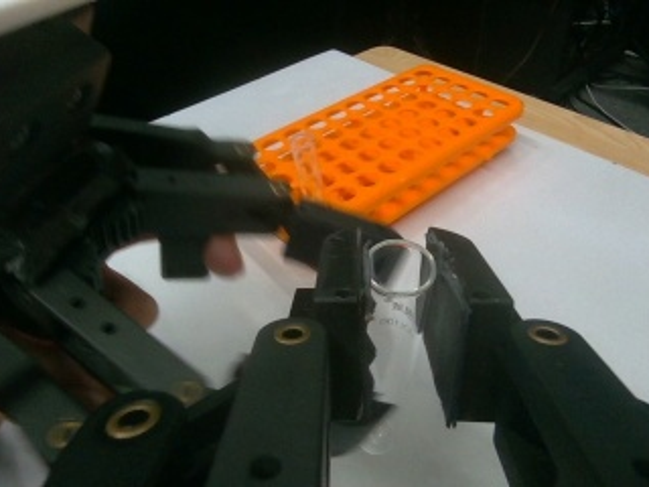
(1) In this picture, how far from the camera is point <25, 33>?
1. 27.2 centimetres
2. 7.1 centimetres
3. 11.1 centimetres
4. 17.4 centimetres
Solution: 3
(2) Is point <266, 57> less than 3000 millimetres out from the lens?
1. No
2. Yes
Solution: 2
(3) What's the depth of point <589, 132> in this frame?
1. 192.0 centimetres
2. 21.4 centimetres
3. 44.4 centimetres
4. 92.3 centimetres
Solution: 3
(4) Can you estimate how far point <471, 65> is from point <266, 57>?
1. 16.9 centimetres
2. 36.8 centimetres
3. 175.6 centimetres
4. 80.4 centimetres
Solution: 4
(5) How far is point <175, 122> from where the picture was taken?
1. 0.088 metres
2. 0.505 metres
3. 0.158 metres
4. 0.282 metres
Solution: 2
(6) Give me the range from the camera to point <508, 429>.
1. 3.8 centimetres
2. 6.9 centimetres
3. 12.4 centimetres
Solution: 2
